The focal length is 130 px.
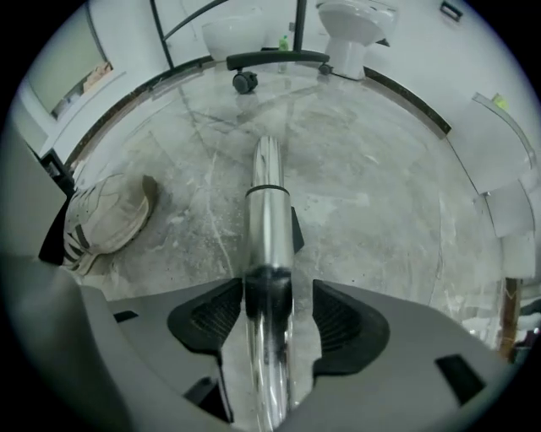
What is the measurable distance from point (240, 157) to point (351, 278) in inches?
7.76

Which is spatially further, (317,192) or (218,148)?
(218,148)

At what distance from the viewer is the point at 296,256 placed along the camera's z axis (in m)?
0.118

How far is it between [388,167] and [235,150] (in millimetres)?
252

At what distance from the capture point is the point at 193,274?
11.1 cm

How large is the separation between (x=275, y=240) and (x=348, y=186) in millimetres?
127

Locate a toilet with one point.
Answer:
(356, 20)

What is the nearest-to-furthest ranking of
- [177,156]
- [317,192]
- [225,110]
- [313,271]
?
[313,271], [317,192], [177,156], [225,110]

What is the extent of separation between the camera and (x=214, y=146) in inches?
6.82

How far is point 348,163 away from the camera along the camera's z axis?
163 millimetres

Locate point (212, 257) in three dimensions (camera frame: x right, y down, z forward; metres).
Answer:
(-0.061, 0.042, 0.118)

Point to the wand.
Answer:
(267,220)

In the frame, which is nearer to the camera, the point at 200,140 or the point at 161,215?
the point at 161,215

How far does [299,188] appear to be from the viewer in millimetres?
145

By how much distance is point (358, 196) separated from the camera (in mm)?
143

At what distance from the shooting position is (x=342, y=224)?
13.0 cm

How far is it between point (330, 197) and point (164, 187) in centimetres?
22.3

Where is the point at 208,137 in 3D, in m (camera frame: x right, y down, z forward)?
(-0.110, -0.132, 0.182)

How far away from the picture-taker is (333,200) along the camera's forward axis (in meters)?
0.140
